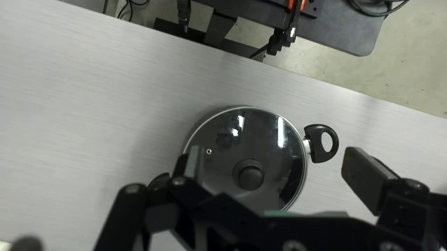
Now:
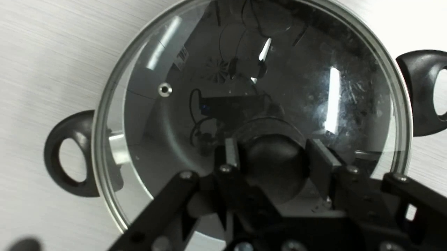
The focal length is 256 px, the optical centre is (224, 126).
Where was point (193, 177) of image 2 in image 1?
on the gripper
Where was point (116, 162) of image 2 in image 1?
hidden
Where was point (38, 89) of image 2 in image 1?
[124, 162]
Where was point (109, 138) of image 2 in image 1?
hidden
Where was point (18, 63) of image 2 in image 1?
[112, 150]
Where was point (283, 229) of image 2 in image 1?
on the gripper
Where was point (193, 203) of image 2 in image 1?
on the gripper
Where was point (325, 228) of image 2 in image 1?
on the gripper
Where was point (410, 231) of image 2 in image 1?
on the gripper
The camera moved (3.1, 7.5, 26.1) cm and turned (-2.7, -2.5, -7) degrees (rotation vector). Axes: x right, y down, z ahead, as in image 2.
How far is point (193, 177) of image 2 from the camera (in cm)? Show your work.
Same point in image 1: it moves with the camera, so can't triangulate
Depth: about 11.7 cm
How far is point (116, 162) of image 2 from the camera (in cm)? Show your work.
Same point in image 1: hidden, so can't triangulate
Depth: about 22.0 cm
